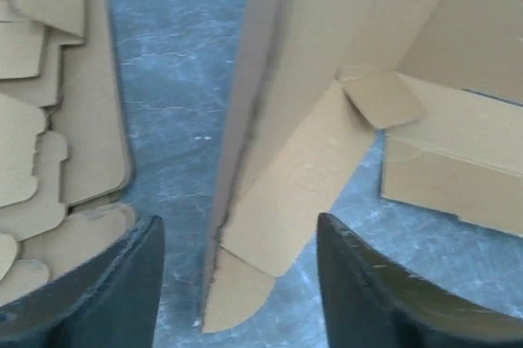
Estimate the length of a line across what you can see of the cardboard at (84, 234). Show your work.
Actual size ≈ 5.9 cm
Edge pixels: (39, 260), (131, 208)
Apparent size = √((131 − 39)² + (260 − 208)²) = 106 px
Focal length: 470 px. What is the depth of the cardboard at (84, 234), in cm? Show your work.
Distance from the camera = focal length × actual size ÷ apparent size = 470 × 5.9 ÷ 106 = 26.2 cm
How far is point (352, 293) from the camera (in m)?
0.10
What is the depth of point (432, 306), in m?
0.08
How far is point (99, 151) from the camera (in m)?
0.30
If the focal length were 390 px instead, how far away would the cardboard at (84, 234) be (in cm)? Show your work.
Distance from the camera = focal length × actual size ÷ apparent size = 390 × 5.9 ÷ 106 = 21.7 cm
